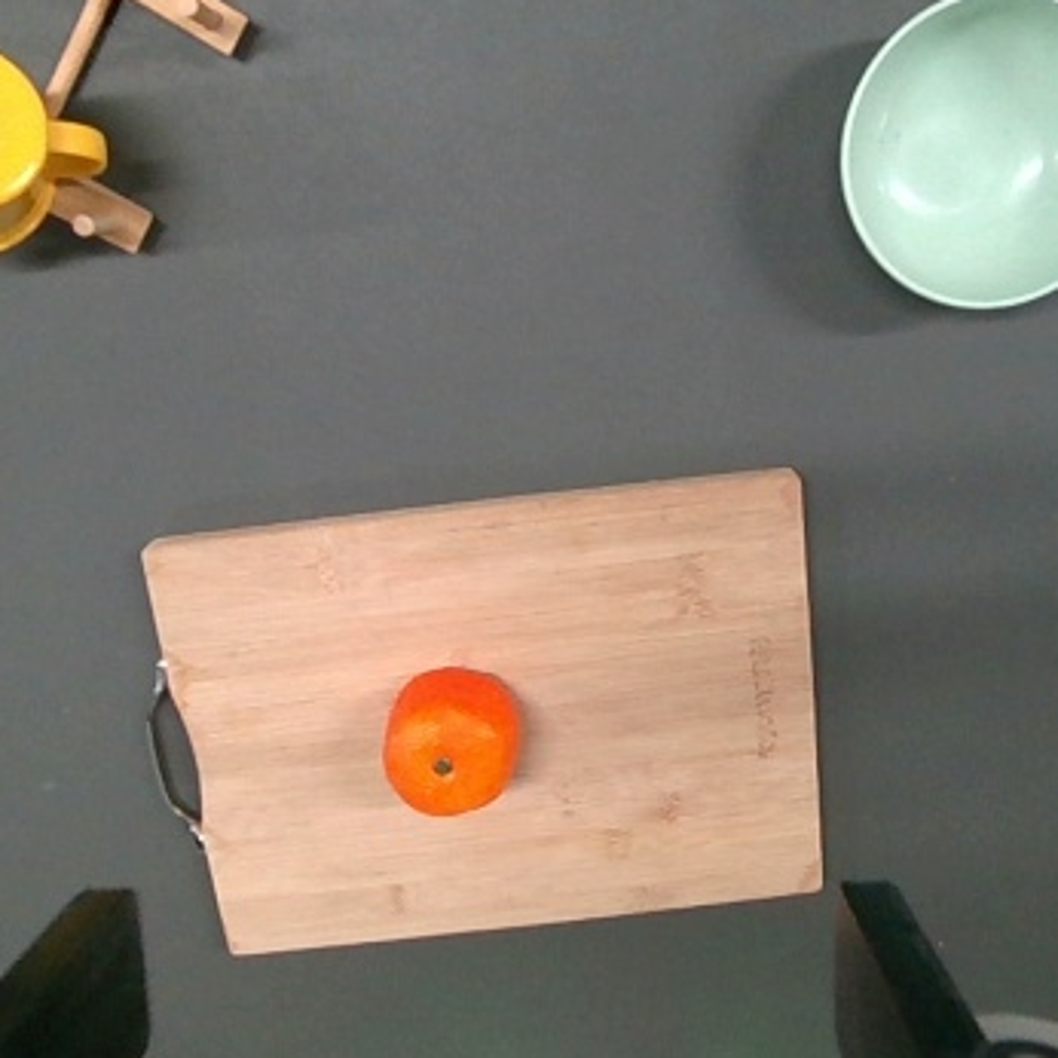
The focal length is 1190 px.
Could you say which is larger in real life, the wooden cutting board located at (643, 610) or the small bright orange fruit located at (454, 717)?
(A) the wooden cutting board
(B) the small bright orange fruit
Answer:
A
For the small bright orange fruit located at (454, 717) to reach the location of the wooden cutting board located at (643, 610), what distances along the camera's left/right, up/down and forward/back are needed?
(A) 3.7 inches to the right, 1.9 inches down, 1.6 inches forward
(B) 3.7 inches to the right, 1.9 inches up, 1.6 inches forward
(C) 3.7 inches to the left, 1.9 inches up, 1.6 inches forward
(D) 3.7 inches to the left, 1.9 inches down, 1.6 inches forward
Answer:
B
